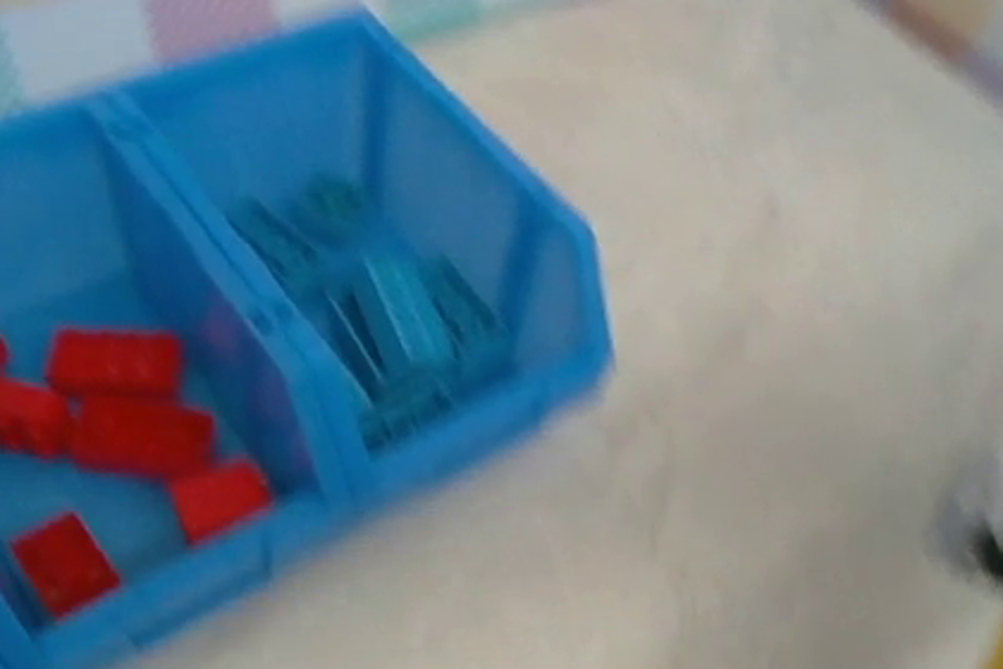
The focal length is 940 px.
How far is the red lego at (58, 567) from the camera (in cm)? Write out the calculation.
Real size ≈ 3.1 cm
Opposite edges: (32, 582), (97, 546)
Apparent size = sqrt((97 - 32)^2 + (582 - 546)^2) = 74 px
Distance = focal length * real size / apparent size = 940 * 3.1 / 74 = 39.4 cm
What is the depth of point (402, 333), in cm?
47.9
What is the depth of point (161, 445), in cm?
45.1
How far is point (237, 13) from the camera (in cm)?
62.2
